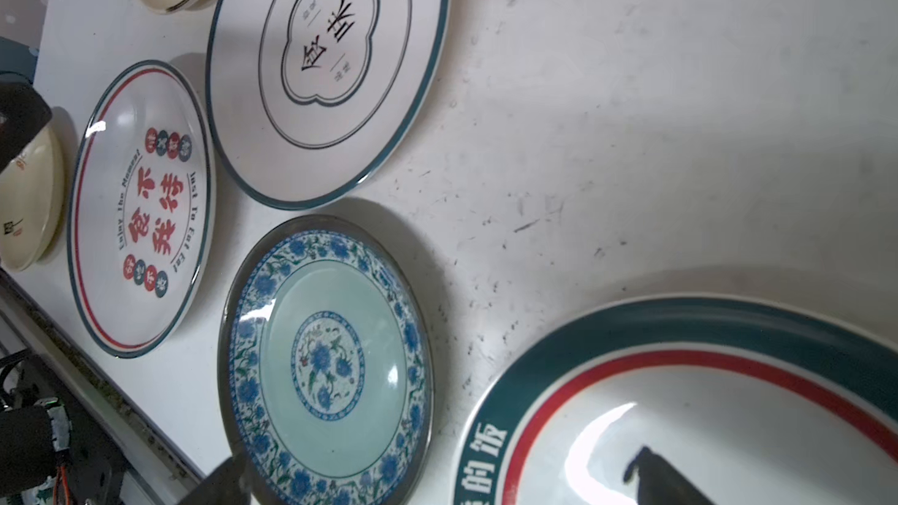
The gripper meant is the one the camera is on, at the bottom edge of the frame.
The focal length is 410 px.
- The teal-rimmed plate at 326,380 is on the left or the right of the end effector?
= left
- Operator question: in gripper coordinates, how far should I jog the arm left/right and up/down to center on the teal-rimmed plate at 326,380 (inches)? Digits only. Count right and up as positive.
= -2.6, -2.9
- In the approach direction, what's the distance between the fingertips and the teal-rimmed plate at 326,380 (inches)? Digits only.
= 4.2
